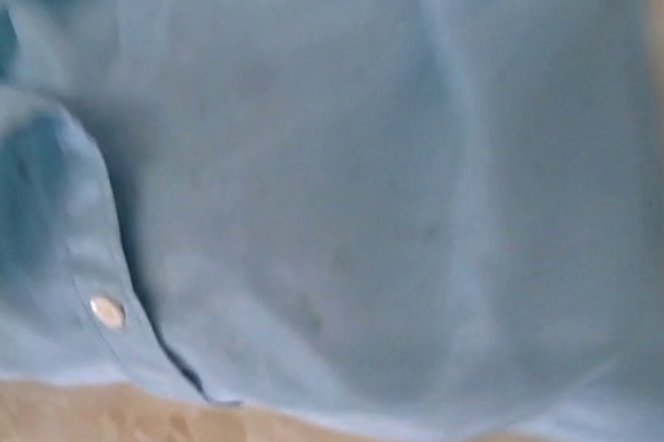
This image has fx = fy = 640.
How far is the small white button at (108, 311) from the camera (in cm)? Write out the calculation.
Actual size ≈ 1.2 cm
Edges: (94, 297), (123, 325)
Apparent size = √((123 - 94)² + (325 - 297)²) = 40 px
Distance = focal length × actual size / apparent size = 640 × 1.2 / 40 = 19.2 cm
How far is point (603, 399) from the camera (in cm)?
15.0
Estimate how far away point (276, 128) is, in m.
0.171
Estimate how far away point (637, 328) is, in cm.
14.6
